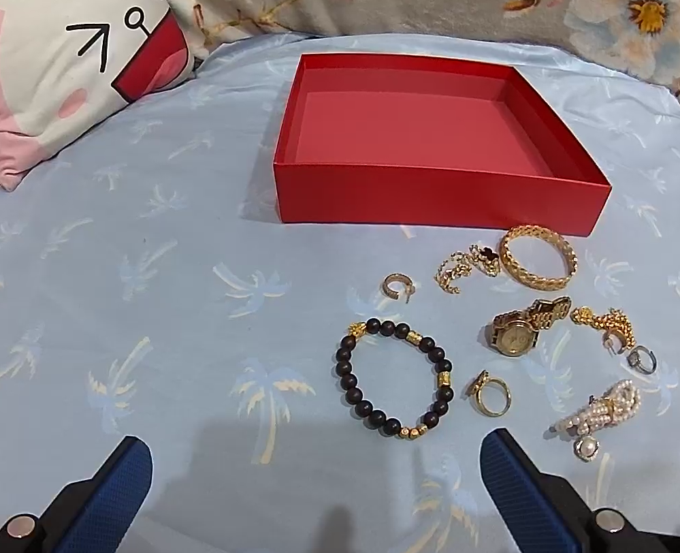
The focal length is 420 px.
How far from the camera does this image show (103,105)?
422 millimetres

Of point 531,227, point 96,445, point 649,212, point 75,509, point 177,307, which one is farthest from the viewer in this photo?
point 649,212

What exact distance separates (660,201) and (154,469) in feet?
1.57

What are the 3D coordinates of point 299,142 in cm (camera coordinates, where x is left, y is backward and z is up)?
(3.6, -36.7, 12.2)

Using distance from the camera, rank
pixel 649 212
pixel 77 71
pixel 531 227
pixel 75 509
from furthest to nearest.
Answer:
pixel 77 71 → pixel 649 212 → pixel 531 227 → pixel 75 509

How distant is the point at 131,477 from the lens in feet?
0.29

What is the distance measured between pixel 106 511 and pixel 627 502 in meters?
0.23

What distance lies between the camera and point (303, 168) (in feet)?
0.84

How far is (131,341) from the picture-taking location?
22.1cm

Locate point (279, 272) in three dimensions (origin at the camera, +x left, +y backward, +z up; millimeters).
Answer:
(38, -259, 3)

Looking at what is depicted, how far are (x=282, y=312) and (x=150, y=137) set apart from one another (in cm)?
28.9

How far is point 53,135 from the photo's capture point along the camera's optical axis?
1.238 feet

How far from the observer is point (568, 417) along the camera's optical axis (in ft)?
0.62

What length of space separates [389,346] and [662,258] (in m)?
0.26

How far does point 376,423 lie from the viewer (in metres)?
0.19

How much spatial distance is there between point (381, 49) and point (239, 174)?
322 mm

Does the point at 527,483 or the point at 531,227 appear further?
the point at 531,227

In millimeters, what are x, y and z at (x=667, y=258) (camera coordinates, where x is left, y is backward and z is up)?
(-282, -279, 23)

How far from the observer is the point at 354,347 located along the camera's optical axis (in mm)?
219

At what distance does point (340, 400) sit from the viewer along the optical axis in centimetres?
20.0

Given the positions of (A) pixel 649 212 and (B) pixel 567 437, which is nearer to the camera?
(B) pixel 567 437

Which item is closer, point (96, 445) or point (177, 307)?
point (96, 445)

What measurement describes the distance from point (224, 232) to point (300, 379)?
0.423 feet
